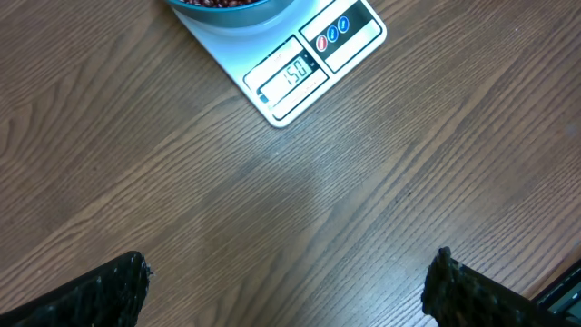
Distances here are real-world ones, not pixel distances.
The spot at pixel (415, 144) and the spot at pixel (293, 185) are 13.5 cm apart.
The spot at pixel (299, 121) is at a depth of 30.8 cm.
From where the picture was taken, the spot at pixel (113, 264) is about 8.0 cm away.
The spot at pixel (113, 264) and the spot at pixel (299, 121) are 24.5 cm apart.
